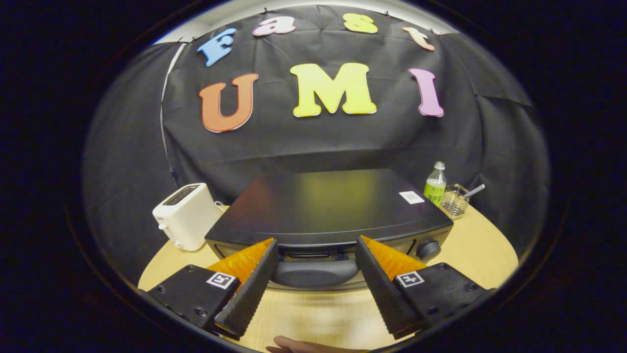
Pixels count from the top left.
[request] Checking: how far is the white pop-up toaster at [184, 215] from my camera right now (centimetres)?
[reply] The camera is 30.7 centimetres from the white pop-up toaster at [184, 215].
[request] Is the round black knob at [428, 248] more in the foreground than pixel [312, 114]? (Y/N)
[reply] Y
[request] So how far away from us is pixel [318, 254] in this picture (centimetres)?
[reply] The camera is 15.2 centimetres from pixel [318, 254].
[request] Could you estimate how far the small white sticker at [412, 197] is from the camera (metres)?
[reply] It's 0.217 metres away.
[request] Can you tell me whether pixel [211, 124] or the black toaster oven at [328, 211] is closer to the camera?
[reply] The black toaster oven at [328, 211] is nearer.
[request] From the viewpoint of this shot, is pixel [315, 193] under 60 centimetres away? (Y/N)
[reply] Y
